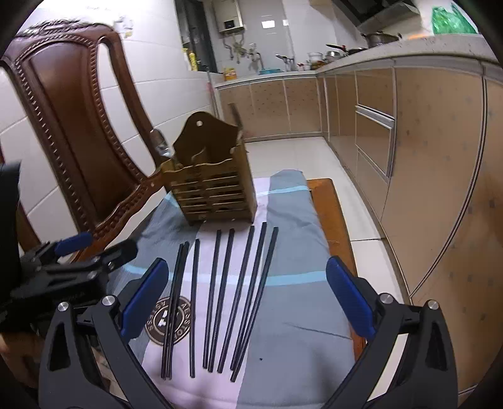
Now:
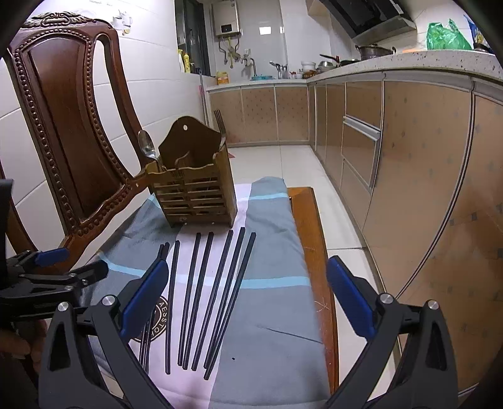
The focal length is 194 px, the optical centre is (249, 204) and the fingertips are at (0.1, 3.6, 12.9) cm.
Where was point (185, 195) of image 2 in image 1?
[203, 192]
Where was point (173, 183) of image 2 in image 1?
[191, 181]
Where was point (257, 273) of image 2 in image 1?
[282, 269]
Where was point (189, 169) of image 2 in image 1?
[207, 165]
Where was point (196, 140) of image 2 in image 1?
[212, 135]
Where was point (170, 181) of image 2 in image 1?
[187, 179]
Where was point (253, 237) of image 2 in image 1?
[276, 232]
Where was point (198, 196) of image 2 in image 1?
[217, 192]
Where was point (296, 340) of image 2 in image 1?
[326, 337]
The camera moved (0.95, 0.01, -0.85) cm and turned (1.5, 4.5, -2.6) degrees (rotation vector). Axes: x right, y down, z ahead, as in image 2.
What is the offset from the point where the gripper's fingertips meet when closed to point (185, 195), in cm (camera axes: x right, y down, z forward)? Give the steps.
In image 1: (203, 192)
Lens distortion: small
Corrected for the turn = (203, 192) rotated by (-1.5, -4.5, 2.6) degrees = (187, 194)
Disparity in x = 187 - 185 = 2 px, too small to triangulate
Depth ≈ 32.7 cm
Right of the camera ≈ -11.2 cm
Down from the camera ≈ -1.6 cm
Offset = (right, down, depth) - fingertips = (-11.2, -1.6, 32.7) - (0.1, 3.6, 12.9) = (-11.3, -5.2, 19.8) cm
Between the fingers? no
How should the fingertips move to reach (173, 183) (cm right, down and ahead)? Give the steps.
In image 1: (191, 181)
Lens distortion: small
Corrected for the turn = (191, 181) rotated by (-1.5, -4.5, 2.6) degrees = (175, 183)
Disparity in x = 175 - 173 = 2 px, too small to triangulate
Depth ≈ 31.7 cm
Right of the camera ≈ -13.0 cm
Down from the camera ≈ -3.6 cm
Offset = (right, down, depth) - fingertips = (-13.0, -3.6, 31.7) - (0.1, 3.6, 12.9) = (-13.1, -7.2, 18.8) cm
Between the fingers? no
